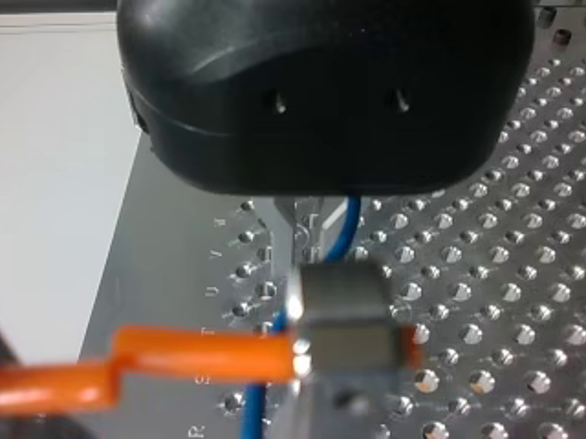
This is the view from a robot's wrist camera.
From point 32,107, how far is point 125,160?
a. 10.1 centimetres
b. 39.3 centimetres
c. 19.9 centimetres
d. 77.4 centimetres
a.

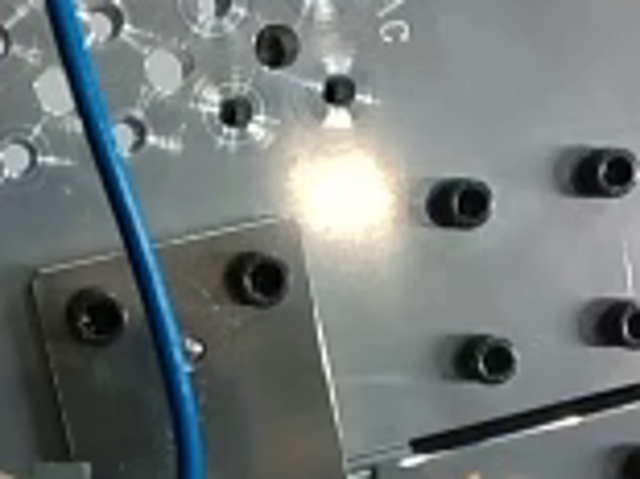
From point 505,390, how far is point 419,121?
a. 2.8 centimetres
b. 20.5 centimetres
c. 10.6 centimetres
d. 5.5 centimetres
d.

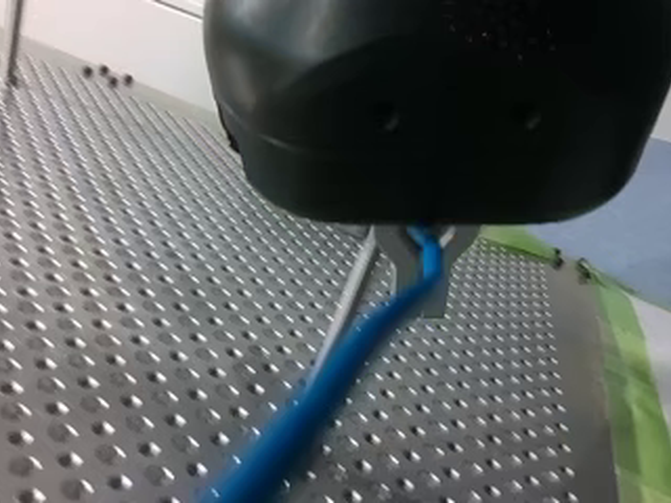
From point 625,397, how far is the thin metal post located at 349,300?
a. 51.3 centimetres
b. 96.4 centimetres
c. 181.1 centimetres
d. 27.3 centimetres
d.

